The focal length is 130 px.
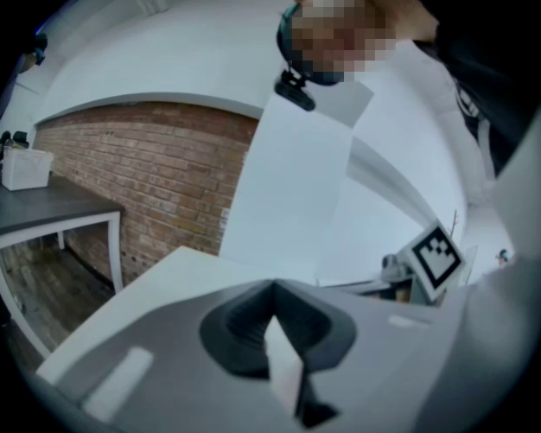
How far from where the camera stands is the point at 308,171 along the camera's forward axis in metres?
0.471

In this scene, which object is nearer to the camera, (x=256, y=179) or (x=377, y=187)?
(x=256, y=179)

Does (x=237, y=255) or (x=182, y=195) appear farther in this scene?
(x=182, y=195)

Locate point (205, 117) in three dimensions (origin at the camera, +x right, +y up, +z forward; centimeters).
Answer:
(-34.7, 52.6, 54.7)

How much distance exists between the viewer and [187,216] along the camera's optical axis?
0.601 m

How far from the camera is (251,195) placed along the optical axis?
17.87 inches

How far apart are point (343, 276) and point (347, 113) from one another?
939 millimetres

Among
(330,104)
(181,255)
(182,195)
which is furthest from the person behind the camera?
(182,195)

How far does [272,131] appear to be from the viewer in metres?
0.436

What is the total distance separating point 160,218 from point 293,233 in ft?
2.244

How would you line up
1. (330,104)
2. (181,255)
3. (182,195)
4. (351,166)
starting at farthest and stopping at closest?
(351,166)
(182,195)
(330,104)
(181,255)

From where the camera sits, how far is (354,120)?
1.459ft

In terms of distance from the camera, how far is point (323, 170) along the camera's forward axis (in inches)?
18.90

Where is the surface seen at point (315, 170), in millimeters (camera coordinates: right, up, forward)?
(176, 178, 475)

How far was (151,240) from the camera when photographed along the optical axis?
58.0cm

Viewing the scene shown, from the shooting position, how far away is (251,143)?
0.604 meters

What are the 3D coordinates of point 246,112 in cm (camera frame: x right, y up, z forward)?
(-11.4, 49.5, 51.8)

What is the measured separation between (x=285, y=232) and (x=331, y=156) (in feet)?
1.192

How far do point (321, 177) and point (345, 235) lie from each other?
0.452 metres

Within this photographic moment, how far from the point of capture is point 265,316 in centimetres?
9.4

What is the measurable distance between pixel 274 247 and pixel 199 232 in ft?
1.327

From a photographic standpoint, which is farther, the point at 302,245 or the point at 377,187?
the point at 377,187

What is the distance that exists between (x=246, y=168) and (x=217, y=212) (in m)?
0.297
